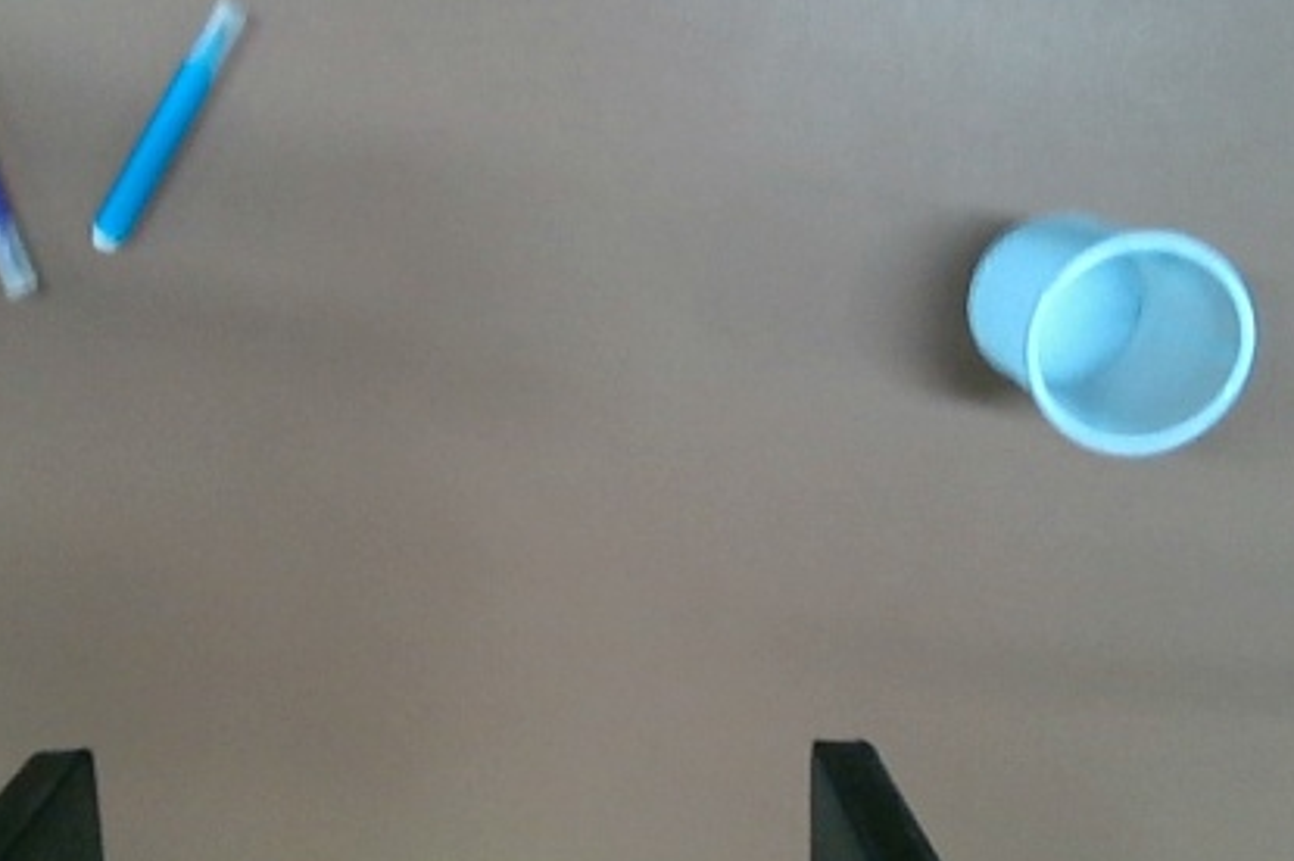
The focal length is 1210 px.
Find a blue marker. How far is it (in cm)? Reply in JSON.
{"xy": [194, 79], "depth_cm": 56.4}
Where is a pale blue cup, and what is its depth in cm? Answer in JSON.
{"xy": [1124, 329], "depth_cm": 57.3}
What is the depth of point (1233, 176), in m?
0.557
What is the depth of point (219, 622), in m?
0.640
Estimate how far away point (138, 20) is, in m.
0.567
